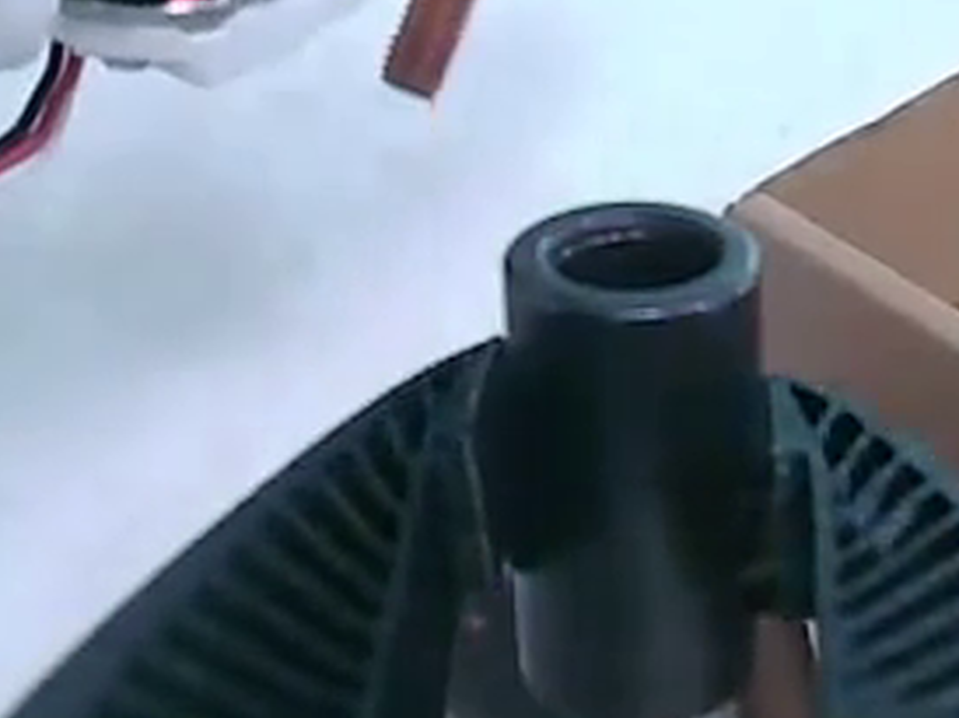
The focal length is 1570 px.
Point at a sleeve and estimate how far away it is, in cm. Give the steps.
Position in the image: (628, 429)
Edge pixels: (474, 476), (775, 465)
Size in pixels = √((775 - 474)² + (476 - 465)²) = 301 px
Actual size ≈ 2.2 cm
Distance from the camera = focal length · actual size / size in pixels = 1570 · 2.2 / 301 = 11.5 cm
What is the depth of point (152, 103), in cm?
30.5
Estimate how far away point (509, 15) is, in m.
0.331
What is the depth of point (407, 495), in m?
0.105
